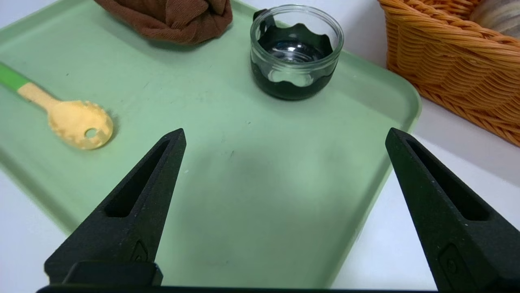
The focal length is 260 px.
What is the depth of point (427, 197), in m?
0.09
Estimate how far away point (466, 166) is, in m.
0.22
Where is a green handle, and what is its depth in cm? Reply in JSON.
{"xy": [13, 79], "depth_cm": 23.2}
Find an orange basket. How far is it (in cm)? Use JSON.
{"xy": [453, 57], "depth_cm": 19.1}
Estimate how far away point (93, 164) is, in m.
0.21
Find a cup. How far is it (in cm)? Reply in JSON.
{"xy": [297, 33], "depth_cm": 25.2}
